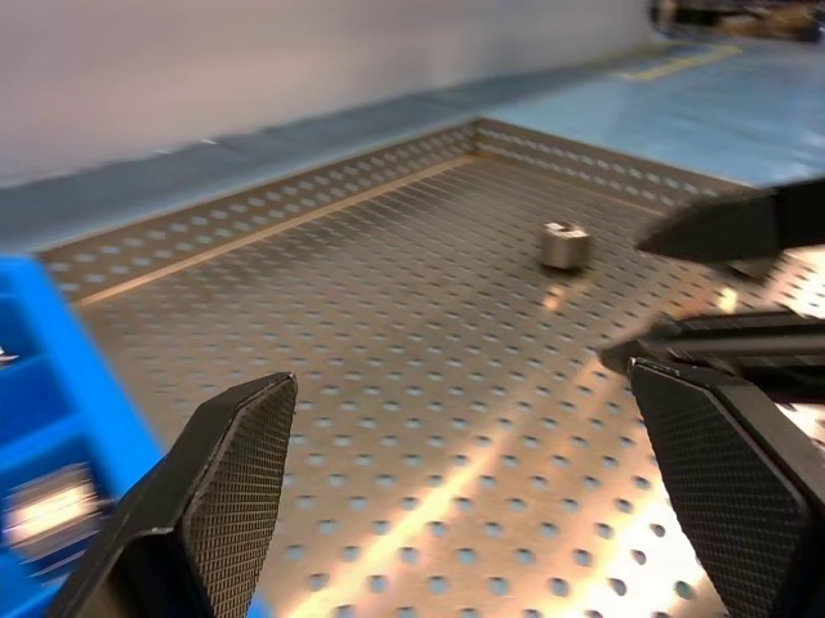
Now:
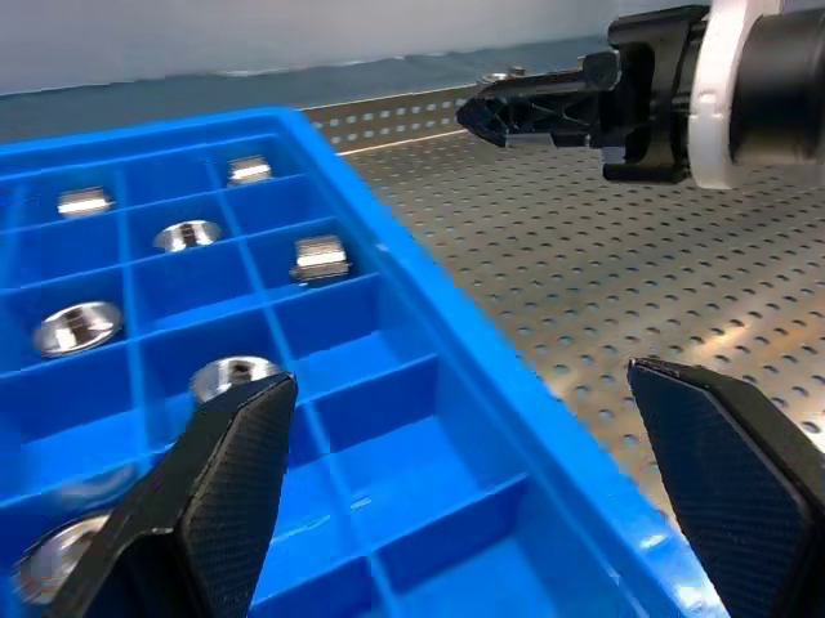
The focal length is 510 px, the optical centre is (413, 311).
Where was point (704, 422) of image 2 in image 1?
on the gripper
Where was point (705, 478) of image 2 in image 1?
on the gripper
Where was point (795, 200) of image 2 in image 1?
[627, 241]
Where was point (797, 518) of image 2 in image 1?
on the gripper
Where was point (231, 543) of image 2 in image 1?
on the gripper
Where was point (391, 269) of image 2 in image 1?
hidden
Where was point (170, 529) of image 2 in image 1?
on the gripper
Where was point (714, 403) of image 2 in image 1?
on the gripper
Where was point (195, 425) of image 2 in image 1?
on the gripper
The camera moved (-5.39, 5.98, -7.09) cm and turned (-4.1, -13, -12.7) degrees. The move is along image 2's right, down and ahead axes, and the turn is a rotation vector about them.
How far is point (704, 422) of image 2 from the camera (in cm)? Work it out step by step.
In image 1: it moves with the camera, so can't triangulate
Depth ≈ 7.8 cm
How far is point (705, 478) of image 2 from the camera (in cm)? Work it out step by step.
In image 1: it moves with the camera, so can't triangulate
Depth ≈ 7.8 cm
